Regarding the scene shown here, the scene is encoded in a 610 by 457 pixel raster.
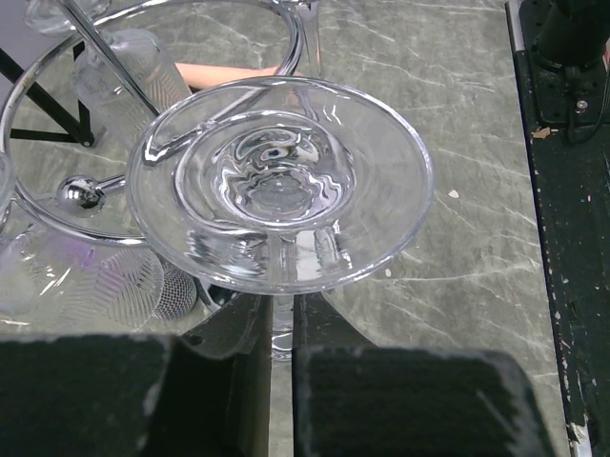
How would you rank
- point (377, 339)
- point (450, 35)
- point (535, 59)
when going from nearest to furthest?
1. point (377, 339)
2. point (535, 59)
3. point (450, 35)

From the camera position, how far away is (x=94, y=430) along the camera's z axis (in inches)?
1.16

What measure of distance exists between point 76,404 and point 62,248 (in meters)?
0.172

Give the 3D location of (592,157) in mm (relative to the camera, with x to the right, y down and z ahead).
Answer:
(280, -71, 358)

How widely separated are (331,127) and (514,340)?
28.0cm

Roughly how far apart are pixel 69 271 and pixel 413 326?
0.262m

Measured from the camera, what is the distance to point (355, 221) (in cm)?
10.4

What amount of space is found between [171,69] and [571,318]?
1.198ft

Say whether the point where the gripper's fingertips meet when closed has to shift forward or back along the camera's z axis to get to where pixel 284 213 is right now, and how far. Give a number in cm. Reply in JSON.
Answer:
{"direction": "back", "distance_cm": 4.3}

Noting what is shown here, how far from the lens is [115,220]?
1.439 ft

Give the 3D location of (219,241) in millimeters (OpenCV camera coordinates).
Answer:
(-23, 3, 101)

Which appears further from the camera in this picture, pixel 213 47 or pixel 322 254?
pixel 213 47

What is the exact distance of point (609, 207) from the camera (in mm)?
334

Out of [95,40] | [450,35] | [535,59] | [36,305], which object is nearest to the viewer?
[95,40]

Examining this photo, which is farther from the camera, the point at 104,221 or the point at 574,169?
the point at 104,221

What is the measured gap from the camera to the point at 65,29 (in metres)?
0.197

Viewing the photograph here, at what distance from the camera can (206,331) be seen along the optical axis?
8.2 cm

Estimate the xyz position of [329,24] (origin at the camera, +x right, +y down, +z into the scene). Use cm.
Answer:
(3.6, -29.4, 52.6)

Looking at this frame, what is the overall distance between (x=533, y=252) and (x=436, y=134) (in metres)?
0.158

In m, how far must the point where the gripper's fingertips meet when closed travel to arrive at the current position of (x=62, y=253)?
0.110

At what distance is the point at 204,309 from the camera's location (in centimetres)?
36.6

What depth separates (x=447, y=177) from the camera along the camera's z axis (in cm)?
38.2

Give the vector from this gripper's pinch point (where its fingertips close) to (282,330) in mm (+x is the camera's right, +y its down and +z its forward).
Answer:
(-13, 71, 183)

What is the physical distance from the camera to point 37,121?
55.2 centimetres

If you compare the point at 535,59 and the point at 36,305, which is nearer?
the point at 36,305

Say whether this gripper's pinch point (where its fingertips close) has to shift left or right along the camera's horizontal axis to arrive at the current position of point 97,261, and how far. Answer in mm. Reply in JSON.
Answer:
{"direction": "left", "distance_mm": 98}

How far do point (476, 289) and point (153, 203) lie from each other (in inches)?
11.93
